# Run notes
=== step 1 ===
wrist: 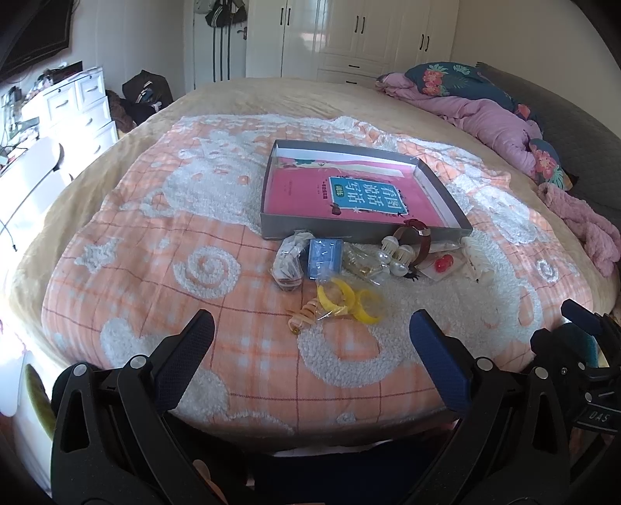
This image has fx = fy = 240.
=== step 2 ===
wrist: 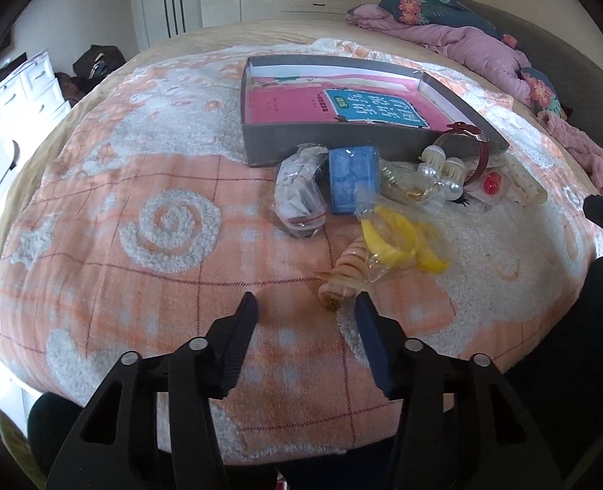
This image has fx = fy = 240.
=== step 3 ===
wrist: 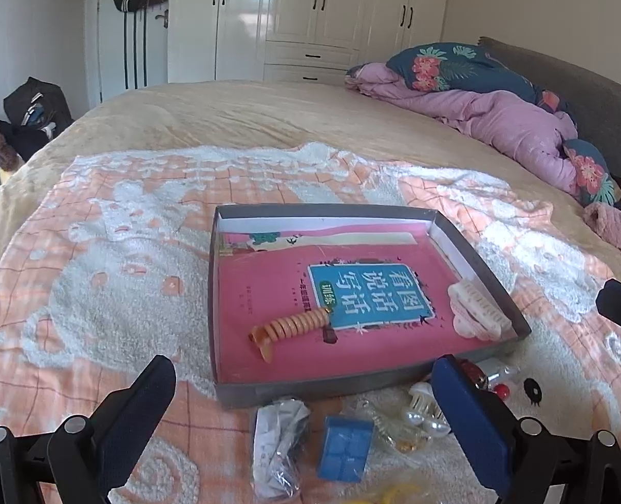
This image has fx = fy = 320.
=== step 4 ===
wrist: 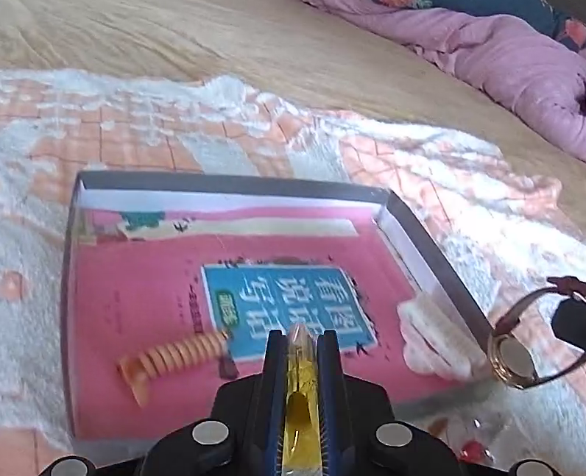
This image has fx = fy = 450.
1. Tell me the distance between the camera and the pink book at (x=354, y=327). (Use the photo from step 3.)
It's 28.5cm away.
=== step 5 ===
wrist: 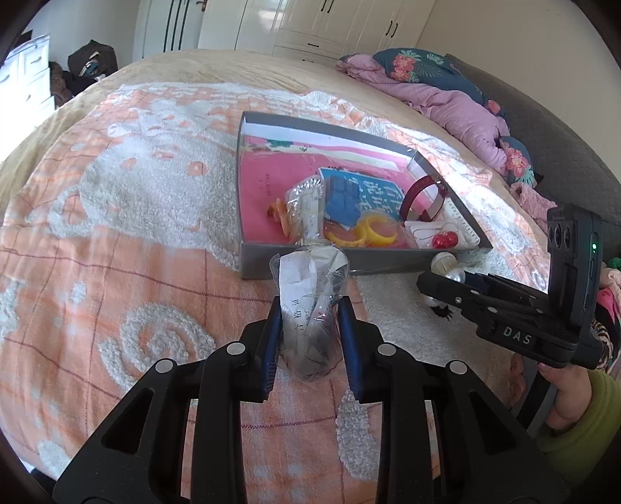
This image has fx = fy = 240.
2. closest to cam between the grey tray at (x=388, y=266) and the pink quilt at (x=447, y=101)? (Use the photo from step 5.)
I'd say the grey tray.
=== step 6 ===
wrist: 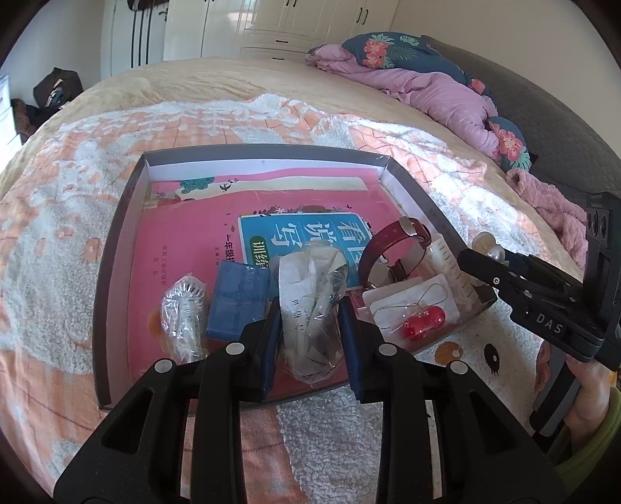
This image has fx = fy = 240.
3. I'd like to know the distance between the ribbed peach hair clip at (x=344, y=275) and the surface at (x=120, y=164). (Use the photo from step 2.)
It comes to 23.2cm.
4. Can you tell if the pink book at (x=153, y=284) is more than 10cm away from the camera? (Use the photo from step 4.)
yep
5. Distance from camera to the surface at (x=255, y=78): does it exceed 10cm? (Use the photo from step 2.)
yep
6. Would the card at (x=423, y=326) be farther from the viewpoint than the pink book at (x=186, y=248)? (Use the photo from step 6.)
nope
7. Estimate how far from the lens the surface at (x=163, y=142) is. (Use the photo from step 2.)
Looks like 19.9cm.
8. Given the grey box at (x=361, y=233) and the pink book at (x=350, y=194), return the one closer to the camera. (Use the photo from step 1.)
The grey box sits closer.
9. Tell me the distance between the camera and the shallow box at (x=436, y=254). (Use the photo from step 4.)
About 39.9cm.
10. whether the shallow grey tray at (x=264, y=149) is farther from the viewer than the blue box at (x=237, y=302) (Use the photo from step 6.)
yep
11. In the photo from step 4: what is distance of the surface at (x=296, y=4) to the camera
The camera is 144.9cm from the surface at (x=296, y=4).
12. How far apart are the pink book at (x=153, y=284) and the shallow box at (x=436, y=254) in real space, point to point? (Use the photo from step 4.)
Looks like 24.6cm.
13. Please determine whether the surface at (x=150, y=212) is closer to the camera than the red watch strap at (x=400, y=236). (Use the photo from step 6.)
nope
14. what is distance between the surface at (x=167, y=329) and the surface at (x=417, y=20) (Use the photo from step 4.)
Around 133.7cm.
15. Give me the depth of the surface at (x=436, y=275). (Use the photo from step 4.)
About 39.3cm from the camera.
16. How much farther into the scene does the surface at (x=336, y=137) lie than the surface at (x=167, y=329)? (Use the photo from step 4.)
Around 23.1cm deeper.
